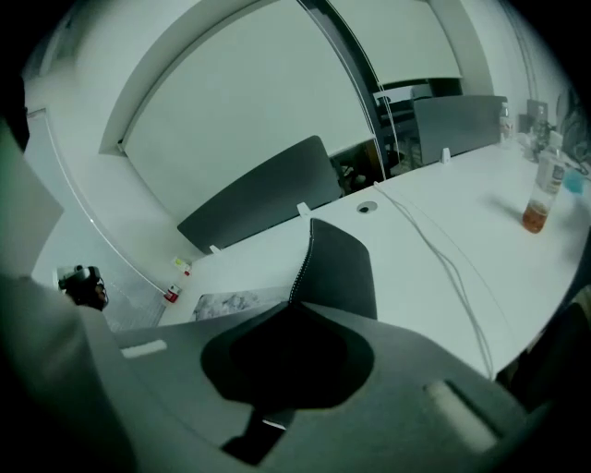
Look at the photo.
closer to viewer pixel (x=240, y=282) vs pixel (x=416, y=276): Pixel (x=416, y=276)
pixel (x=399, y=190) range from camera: 38 centimeters
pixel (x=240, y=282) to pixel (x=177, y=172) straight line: 71 centimeters
